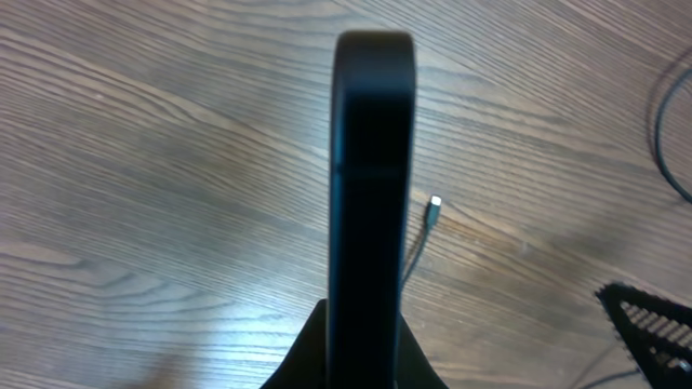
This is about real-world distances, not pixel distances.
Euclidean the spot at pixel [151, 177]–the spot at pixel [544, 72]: 14.8 inches
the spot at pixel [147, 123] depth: 11.4 inches
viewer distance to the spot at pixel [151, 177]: 11.8 inches
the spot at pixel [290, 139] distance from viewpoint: 12.3 inches
